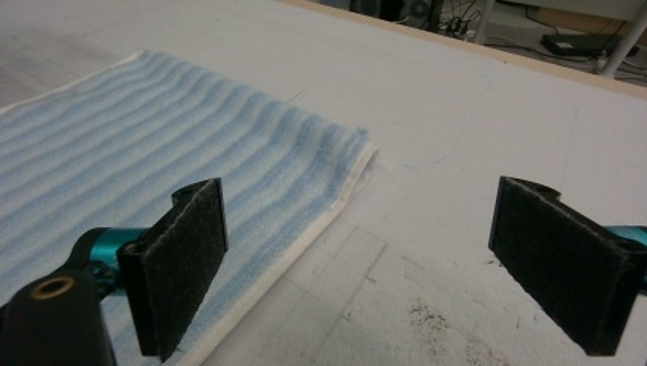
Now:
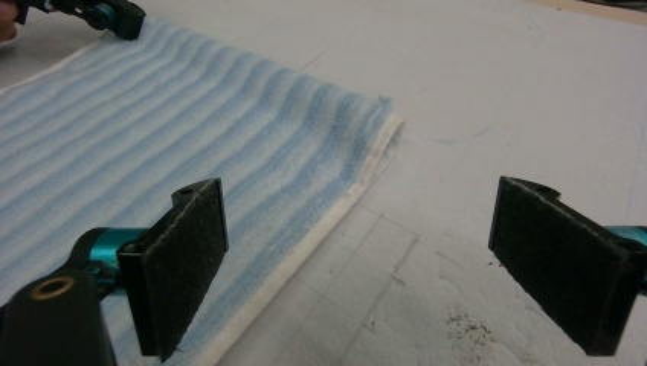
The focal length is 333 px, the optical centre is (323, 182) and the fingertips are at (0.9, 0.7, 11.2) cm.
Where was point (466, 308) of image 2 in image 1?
[425, 301]
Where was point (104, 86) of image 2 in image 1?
[109, 107]
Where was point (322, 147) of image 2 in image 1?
[308, 169]
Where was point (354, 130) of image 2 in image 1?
[337, 155]
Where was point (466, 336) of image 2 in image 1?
[425, 323]
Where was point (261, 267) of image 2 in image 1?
[255, 267]
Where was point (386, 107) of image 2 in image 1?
[364, 137]
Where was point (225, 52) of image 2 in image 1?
[223, 83]
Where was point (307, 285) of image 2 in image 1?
[293, 283]
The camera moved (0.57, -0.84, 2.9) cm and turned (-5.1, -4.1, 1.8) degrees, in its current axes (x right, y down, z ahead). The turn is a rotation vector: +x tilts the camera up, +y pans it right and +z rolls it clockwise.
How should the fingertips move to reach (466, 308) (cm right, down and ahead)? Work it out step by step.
Match in image 1: (425, 301)
Lens distortion: small
Corrected for the turn = (425, 301) rotated by (5.1, 4.1, -1.8) degrees = (452, 267)
Parallax in y = 267 - 308 = -41 px
Pixels from centre = 267 - 182 = 85 px
Depth = (focal length × move down - pixels from centre × move ahead) / parallax = (333 × (-0.84) - 85 × 2.9) / (-41) = (-279.72 - 246.5) / (-41) = -526.22 / (-41) = 12.8 cm
Right of the camera = (x - centre x) × depth / focal length = (466 - 323) × 12.8 / 333 = 5.5 cm
Down from the camera = (y - centre y) × depth / focal length = (308 - 182) × 12.8 / 333 = 4.8 cm
Offset = (right, down, depth) - fingertips = (5.5, 4.8, 12.8) - (0.9, 0.7, 11.2) = (4.6, 4.1, 1.6) cm
Between the fingers? no
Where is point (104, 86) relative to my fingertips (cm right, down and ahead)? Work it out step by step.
Match in image 1: (109, 107)
Lens distortion: small
Corrected for the turn = (109, 107) rotated by (5.1, 4.1, -1.8) degrees = (134, 85)
Parallax in x = 134 - 104 = 30 px
Pixels from centre = 134 - 323 = -189 px
Depth = (focal length × move right - pixels from centre × move ahead) / parallax = (333 × 0.57 - (-189) × 2.9) / 30 = (189.81 - (-548.1)) / 30 = 737.91 / 30 = 24.6 cm
Right of the camera ≈ -16.3 cm
Down from the camera ≈ -7.2 cm
Offset = (right, down, depth) - fingertips = (-16.3, -7.2, 24.6) - (0.9, 0.7, 11.2) = (-17.2, -7.9, 13.4) cm
Between the fingers? no
